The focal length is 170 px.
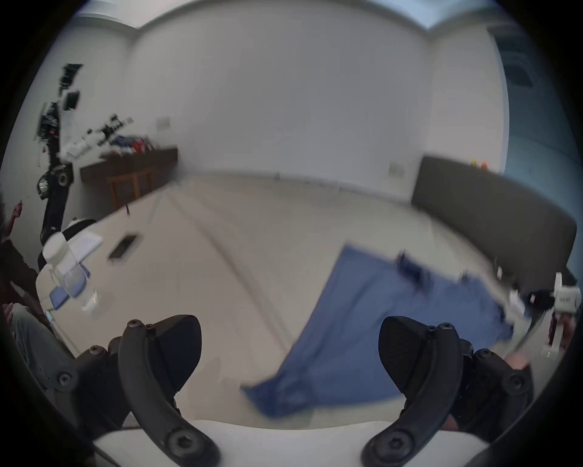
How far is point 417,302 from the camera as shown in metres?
0.332

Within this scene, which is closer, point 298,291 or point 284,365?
point 284,365

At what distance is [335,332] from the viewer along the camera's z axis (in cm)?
26.2

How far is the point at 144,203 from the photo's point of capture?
632mm

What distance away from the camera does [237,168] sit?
53.24 inches

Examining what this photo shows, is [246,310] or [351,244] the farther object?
[351,244]

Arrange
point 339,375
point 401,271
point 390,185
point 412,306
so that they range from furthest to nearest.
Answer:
1. point 390,185
2. point 401,271
3. point 412,306
4. point 339,375

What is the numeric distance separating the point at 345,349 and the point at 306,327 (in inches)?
2.97

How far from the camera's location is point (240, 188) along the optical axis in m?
0.933

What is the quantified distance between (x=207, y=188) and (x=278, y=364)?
0.944 metres

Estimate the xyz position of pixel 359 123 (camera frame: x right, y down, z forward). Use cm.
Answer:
(54.5, -89.8, 114.8)

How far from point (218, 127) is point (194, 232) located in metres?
1.156

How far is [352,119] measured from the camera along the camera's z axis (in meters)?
1.134

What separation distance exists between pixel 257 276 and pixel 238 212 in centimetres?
36.1

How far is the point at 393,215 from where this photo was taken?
0.899 metres

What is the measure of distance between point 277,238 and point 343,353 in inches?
14.18

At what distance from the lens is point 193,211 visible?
0.610 metres

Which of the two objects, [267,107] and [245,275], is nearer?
[245,275]

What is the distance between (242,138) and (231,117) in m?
0.210

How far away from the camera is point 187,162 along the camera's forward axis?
1.304 meters

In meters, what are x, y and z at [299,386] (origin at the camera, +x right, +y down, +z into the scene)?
(0.010, 0.211, 0.179)

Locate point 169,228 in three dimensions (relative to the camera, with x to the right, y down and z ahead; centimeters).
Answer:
(-40.0, -2.0, 47.8)

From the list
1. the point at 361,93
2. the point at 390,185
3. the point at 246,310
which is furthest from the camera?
the point at 390,185
